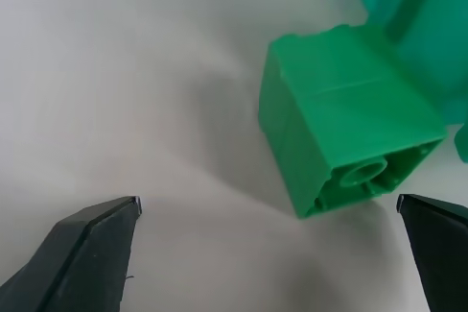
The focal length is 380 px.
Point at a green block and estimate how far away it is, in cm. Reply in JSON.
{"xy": [349, 125], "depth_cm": 8.6}
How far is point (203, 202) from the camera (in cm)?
10.8
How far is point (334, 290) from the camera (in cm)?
10.2
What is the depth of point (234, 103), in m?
0.121
